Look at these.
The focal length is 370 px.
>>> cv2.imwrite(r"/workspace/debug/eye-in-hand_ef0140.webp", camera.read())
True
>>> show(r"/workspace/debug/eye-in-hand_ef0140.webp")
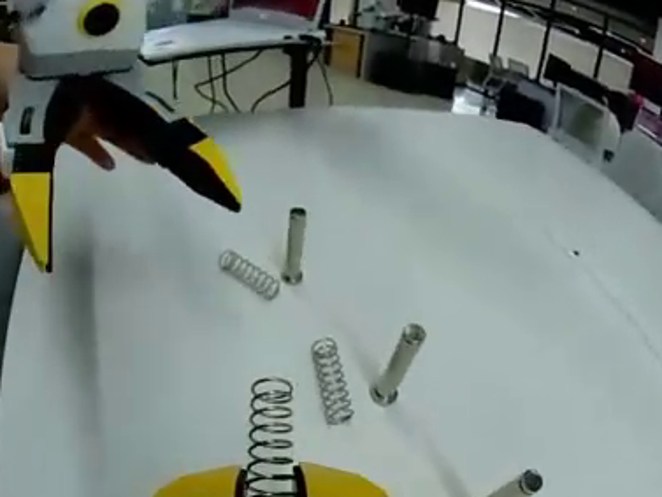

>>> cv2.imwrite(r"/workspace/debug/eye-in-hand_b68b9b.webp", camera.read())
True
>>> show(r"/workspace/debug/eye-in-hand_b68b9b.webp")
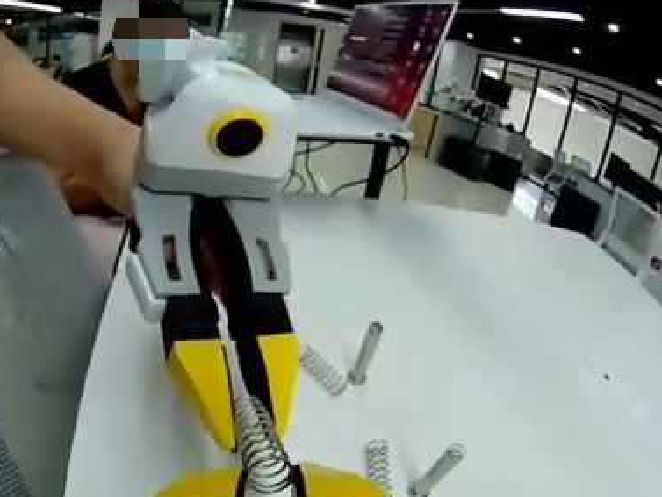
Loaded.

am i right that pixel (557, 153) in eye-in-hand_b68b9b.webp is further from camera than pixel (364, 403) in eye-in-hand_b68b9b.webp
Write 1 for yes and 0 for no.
1
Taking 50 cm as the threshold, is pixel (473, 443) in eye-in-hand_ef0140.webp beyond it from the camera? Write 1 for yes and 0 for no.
0
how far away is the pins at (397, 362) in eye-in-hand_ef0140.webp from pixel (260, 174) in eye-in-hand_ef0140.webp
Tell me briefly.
About 29.6 cm apart.
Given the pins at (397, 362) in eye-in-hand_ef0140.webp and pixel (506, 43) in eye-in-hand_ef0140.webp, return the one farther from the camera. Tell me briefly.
It's pixel (506, 43) in eye-in-hand_ef0140.webp.
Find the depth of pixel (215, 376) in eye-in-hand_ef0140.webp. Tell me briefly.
Its depth is about 20.1 cm.
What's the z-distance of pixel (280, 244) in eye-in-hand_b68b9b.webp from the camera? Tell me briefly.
Approximately 19.5 cm.
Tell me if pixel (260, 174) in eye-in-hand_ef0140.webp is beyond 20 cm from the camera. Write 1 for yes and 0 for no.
1
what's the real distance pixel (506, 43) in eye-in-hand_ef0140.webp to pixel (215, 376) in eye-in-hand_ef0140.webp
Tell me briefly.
It comes to 618.0 cm.
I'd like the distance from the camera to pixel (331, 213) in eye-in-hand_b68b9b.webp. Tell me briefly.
Its depth is about 62.6 cm.
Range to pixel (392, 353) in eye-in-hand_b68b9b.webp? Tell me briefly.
About 34.5 cm.
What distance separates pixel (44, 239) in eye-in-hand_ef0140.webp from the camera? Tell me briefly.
13.2 cm or so.
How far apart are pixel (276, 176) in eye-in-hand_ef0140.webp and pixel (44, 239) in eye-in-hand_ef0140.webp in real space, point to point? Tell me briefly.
I get 30.6 cm.
